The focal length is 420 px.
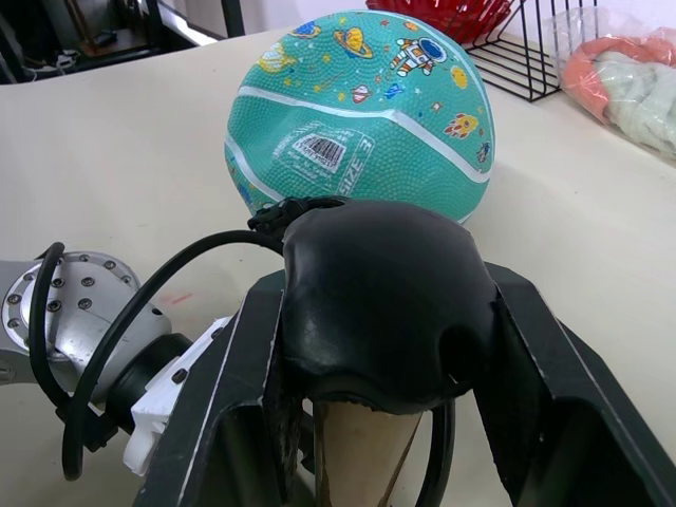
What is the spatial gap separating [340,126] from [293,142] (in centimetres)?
2.9

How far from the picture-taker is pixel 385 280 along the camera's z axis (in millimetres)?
64

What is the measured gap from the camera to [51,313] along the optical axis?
0.181 meters

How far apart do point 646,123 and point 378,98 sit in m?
0.380

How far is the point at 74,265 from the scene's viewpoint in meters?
0.198

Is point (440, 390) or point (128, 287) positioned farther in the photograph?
point (128, 287)

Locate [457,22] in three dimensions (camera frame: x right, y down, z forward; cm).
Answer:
(19.5, -35.8, 64.2)

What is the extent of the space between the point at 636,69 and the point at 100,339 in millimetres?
585

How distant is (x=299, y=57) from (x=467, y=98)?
10.1 centimetres

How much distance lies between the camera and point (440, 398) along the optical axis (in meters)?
0.059

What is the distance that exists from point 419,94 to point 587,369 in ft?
0.613

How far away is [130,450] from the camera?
16.7 centimetres

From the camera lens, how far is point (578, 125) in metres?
0.473

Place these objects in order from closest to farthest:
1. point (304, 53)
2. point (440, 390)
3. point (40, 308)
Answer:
point (440, 390), point (40, 308), point (304, 53)

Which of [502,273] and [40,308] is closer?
[502,273]

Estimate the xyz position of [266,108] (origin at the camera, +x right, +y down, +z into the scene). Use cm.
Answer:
(-4.1, -8.6, 24.9)

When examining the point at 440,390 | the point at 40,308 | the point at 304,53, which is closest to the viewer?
the point at 440,390

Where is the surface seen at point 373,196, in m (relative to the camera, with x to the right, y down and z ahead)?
(0.021, -0.028, 0.221)

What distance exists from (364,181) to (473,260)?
0.152 metres

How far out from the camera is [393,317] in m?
0.062

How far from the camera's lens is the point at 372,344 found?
0.060m

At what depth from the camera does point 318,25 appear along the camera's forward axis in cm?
24.8
